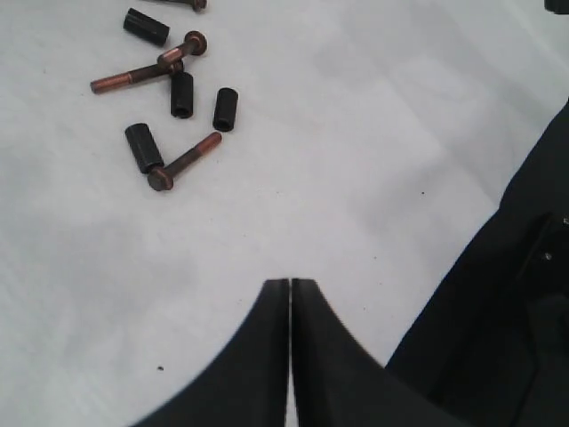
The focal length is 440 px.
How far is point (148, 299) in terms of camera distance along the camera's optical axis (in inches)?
12.02

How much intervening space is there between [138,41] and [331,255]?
250 mm

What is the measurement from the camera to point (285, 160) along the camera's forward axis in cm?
40.2

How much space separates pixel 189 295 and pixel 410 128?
12.10 inches

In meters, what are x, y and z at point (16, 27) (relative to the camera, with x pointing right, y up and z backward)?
(-0.206, 0.129, -0.340)

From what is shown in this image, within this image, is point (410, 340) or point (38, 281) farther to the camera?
point (410, 340)

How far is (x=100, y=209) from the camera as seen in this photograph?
0.315 meters

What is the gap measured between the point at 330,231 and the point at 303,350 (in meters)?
0.307

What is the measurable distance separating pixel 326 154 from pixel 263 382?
1.194ft

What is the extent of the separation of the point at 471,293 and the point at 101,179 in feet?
1.150

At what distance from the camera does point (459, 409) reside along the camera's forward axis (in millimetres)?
373

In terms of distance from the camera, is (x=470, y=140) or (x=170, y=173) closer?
(x=170, y=173)

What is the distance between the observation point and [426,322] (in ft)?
1.296

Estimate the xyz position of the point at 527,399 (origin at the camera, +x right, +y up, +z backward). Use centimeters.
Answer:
(22.2, -18.8, -40.6)

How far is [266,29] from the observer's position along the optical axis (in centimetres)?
45.5

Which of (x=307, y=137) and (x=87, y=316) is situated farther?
(x=307, y=137)

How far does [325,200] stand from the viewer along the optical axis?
403 mm

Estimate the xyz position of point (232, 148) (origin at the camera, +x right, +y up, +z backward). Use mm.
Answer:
(-46, 41, -382)

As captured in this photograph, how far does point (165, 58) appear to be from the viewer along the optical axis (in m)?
0.361

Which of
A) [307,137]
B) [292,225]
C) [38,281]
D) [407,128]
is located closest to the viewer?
[38,281]

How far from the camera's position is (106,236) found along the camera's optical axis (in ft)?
1.017

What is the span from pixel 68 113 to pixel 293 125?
0.193 metres

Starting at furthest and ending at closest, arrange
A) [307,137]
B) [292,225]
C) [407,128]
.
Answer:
[407,128] → [307,137] → [292,225]
